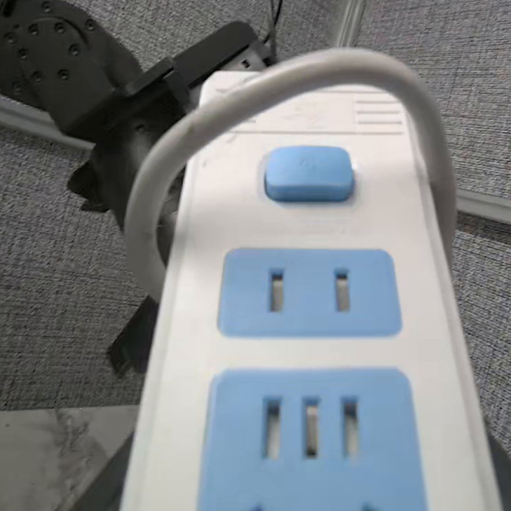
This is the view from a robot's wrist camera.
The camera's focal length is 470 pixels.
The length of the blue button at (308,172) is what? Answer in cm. roughly 2.0 centimetres
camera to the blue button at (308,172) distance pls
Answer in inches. roughly 4.2 inches
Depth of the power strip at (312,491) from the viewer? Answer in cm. roughly 7.3 centimetres
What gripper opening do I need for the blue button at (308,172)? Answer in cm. roughly 1.3 centimetres
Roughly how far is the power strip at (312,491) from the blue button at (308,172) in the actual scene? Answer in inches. roughly 2.3 inches
